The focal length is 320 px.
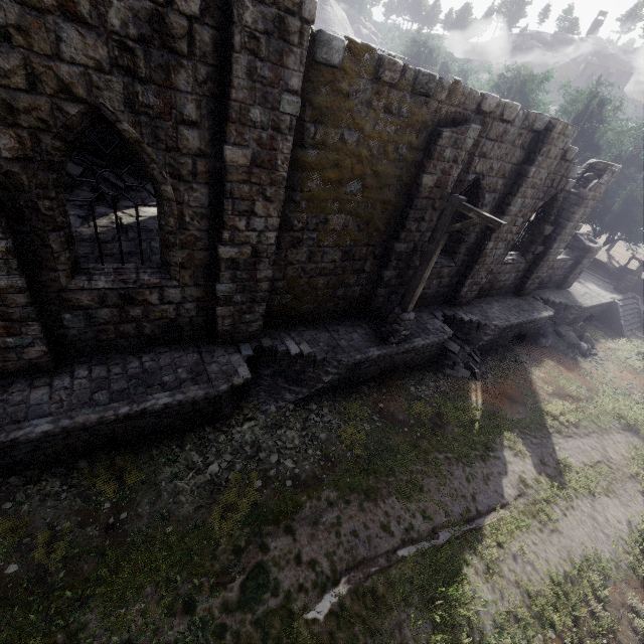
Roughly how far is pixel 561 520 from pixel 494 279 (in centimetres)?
978

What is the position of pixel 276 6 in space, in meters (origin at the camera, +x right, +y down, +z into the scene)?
(-0.71, -4.91, 5.01)

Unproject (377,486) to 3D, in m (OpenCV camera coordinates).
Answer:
(1.36, 4.01, 7.85)

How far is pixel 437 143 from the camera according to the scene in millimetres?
8180

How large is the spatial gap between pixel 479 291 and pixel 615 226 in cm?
2262

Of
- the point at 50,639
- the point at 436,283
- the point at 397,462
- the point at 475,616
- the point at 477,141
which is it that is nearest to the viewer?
the point at 50,639

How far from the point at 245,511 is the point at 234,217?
19.9 ft

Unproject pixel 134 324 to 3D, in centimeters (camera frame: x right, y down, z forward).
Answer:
(-438, 6, 752)

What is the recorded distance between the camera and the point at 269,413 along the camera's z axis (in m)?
8.76

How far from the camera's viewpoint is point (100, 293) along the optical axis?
6.67m

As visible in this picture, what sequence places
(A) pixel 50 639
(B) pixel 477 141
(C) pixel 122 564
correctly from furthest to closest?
(B) pixel 477 141
(C) pixel 122 564
(A) pixel 50 639

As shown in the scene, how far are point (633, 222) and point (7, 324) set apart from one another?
126ft

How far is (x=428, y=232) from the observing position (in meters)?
10.1

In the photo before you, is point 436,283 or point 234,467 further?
point 436,283

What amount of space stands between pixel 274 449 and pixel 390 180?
755cm

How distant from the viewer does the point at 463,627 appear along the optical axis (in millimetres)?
6043

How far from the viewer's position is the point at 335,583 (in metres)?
6.08

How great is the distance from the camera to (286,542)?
20.9 ft

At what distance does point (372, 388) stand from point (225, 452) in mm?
5043

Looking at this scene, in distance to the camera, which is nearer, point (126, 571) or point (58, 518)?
point (126, 571)

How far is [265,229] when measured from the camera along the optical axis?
729 cm

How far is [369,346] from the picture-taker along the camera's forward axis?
10328 mm

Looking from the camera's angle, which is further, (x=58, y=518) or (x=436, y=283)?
(x=436, y=283)
